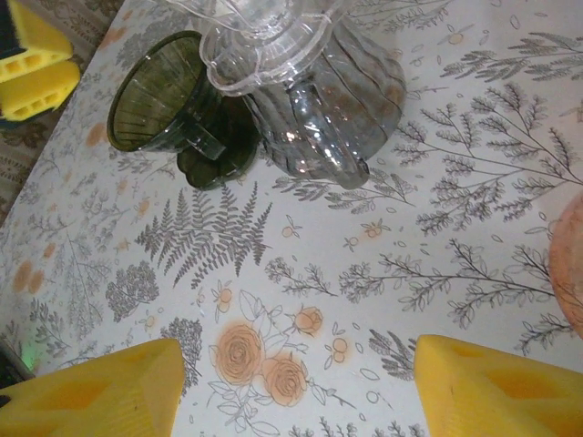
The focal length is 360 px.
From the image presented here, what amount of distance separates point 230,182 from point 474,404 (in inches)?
10.47

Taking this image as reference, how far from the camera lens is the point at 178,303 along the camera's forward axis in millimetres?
288

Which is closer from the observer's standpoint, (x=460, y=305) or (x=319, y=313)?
(x=460, y=305)

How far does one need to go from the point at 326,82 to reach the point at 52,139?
21.34 inches

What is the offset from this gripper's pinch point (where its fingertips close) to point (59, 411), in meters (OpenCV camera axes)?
(-0.040, -0.003, -0.034)

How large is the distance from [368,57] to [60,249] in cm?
40.4

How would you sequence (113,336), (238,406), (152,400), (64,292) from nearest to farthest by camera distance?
(152,400) < (238,406) < (113,336) < (64,292)

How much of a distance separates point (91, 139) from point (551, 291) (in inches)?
20.68

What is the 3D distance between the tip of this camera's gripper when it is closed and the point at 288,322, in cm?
14.3

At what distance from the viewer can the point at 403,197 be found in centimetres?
22.3

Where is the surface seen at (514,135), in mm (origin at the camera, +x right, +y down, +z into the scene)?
(126, -48, 202)

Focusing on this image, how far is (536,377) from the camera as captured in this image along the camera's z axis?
0.227 feet

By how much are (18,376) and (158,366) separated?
1.305 ft

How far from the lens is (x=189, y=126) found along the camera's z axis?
0.767 ft

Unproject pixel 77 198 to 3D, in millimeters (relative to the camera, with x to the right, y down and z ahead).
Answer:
(-270, -25, 440)

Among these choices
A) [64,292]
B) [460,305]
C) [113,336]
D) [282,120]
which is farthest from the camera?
[64,292]

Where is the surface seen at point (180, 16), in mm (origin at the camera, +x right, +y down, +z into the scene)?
(-153, -272, 475)

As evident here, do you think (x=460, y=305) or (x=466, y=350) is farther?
(x=460, y=305)

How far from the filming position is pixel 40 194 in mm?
501

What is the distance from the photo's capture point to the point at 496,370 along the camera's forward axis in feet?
0.232

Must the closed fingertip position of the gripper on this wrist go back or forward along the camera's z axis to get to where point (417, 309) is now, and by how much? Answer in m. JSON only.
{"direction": "forward", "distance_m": 0.102}

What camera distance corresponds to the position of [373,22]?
290 millimetres

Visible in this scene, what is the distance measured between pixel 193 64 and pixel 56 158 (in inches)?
14.20

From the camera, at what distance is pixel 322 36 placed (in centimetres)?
16.7

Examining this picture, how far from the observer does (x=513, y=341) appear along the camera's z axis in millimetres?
168

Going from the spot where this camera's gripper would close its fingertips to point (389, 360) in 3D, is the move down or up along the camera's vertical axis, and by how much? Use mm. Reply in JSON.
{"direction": "down", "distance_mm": 42}

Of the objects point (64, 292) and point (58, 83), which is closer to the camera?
point (58, 83)
